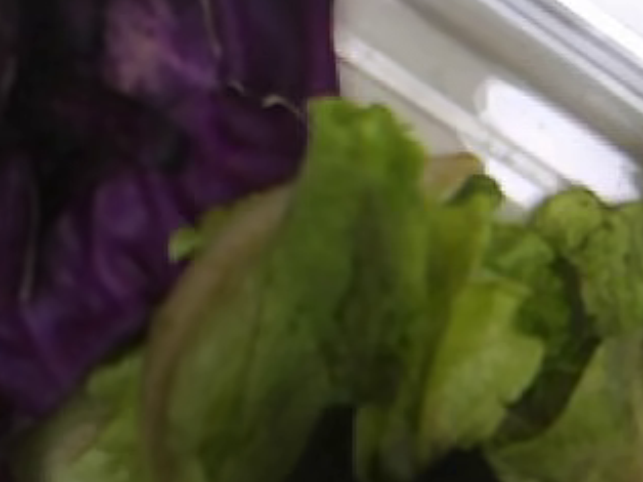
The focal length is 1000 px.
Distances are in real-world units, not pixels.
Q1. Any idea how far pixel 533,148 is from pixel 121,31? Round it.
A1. 6 cm

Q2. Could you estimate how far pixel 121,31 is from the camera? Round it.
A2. 14 cm

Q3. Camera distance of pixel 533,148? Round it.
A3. 15 cm

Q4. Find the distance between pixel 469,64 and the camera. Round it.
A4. 14 cm

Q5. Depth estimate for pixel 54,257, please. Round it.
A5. 14 cm

